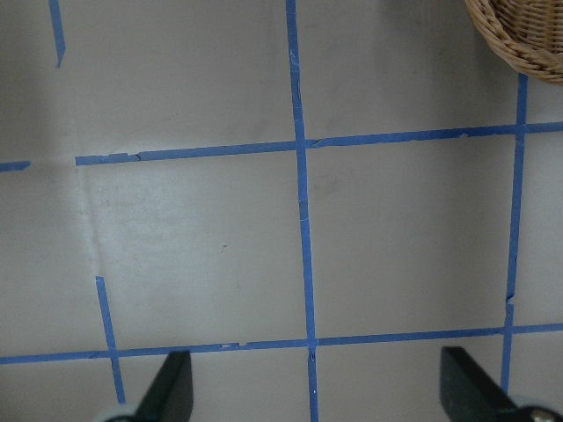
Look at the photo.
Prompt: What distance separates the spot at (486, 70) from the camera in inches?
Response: Depth: 16.5 inches.

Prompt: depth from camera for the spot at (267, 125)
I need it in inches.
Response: Somewhere near 17.1 inches.

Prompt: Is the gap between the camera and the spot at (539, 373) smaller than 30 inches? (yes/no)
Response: Yes

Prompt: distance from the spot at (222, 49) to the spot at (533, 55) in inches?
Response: That's roughly 11.4 inches.

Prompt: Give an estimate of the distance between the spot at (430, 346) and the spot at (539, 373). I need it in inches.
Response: Roughly 5.6 inches in a straight line.

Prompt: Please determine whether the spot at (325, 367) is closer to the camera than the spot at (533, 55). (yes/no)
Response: No

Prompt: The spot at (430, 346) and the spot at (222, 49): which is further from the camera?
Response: The spot at (430, 346) is further away.

